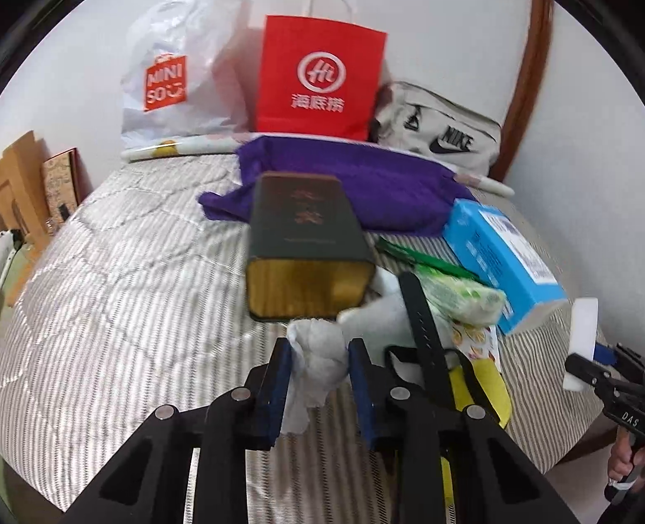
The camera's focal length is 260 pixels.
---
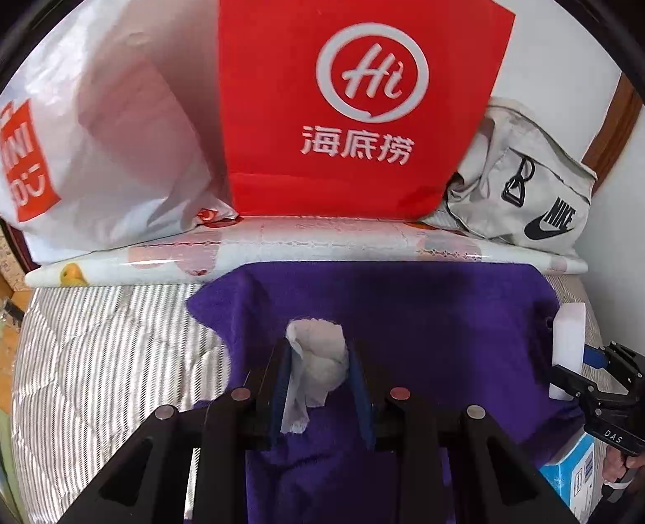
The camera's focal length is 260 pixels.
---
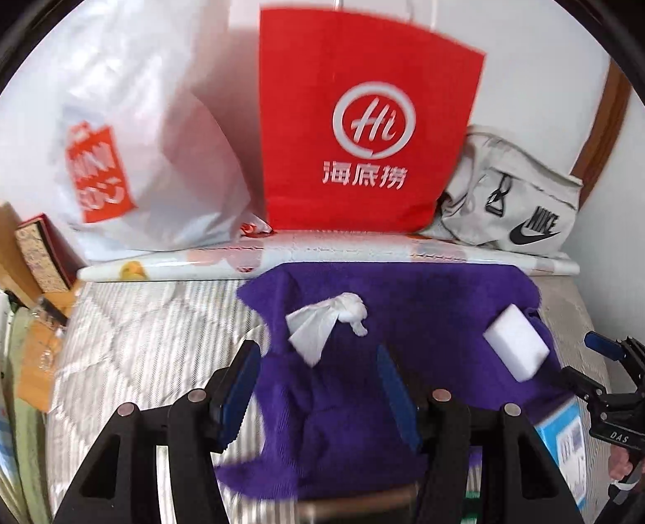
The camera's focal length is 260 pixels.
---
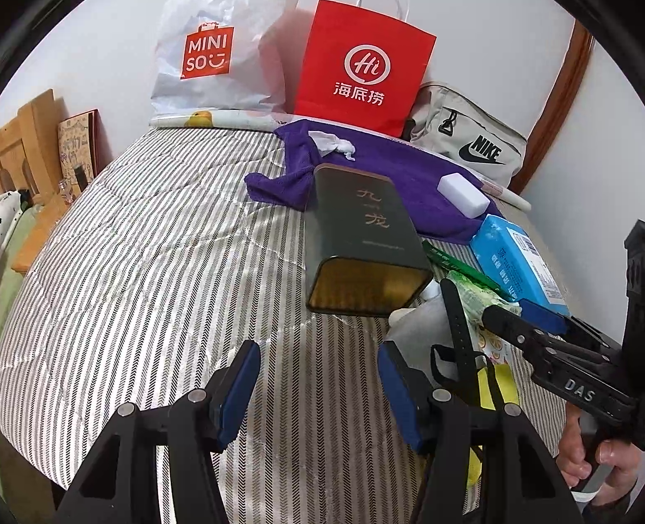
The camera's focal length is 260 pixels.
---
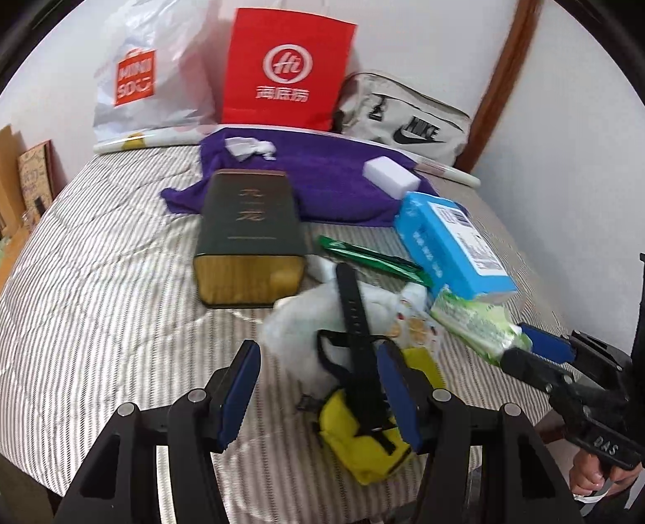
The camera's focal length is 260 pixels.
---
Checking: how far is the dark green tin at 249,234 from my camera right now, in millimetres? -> Depth: 169 mm.
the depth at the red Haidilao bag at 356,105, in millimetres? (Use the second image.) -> I'd say 169 mm.
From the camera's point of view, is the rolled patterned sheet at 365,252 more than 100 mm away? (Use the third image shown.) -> Yes.
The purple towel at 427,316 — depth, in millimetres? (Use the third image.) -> Approximately 262 mm.
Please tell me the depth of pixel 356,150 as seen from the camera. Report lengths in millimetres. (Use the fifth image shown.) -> Around 442 mm.
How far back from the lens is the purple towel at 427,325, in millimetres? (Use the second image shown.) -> Its depth is about 203 mm.
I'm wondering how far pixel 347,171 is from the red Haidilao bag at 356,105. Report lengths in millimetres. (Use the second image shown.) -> They're about 65 mm apart.
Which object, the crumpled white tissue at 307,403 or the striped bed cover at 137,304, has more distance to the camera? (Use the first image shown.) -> Looks like the striped bed cover.
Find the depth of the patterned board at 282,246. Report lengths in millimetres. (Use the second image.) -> The camera is 191 mm from the patterned board at 282,246.
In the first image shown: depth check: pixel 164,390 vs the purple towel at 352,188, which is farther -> The more distant is the purple towel at 352,188.
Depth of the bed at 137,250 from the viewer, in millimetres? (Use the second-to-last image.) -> Roughly 186 mm.
